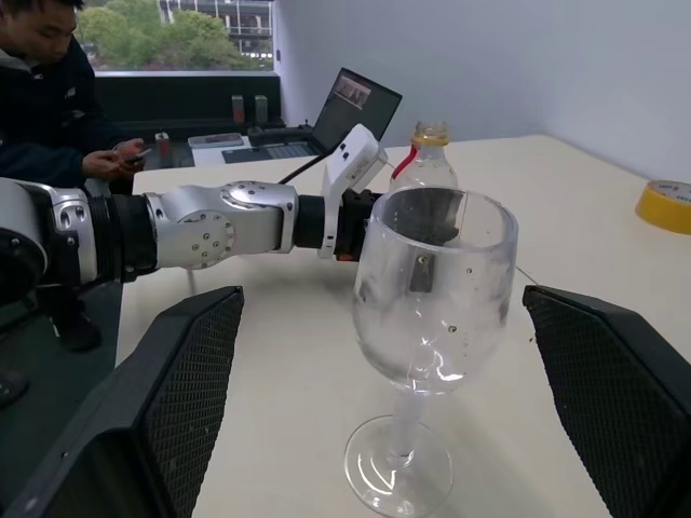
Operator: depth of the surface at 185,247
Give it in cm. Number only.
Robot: 33.0
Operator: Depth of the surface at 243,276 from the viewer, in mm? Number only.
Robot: 414
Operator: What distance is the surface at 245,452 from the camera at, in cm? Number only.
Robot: 26.1
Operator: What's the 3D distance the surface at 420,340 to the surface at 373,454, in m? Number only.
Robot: 0.132
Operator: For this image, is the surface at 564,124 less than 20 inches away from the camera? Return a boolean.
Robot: False
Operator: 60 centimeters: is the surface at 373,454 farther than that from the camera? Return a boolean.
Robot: False
